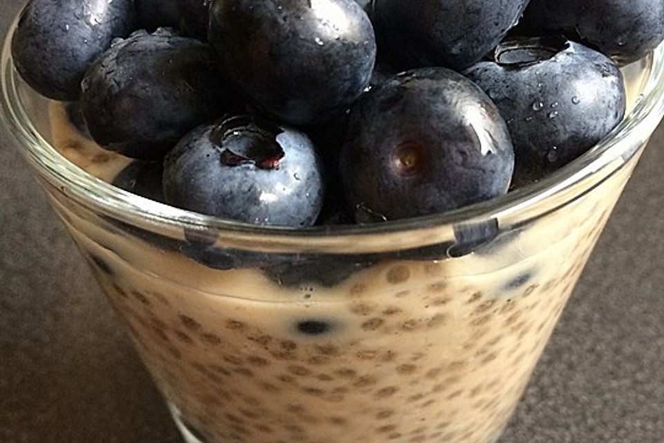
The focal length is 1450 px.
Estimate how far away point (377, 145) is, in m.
0.138
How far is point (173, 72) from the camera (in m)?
0.148
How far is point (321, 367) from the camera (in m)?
0.154
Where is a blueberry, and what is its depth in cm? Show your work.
Location: (425, 147)
Endpoints: (341, 162), (507, 131)
Size in pixels = sqrt((507 - 341)^2 + (162 - 131)^2) = 169 px
Actual size ≈ 1.6 cm
Distance = focal length * actual size / size in pixels = 1450 * 1.6 / 169 = 13.7 cm
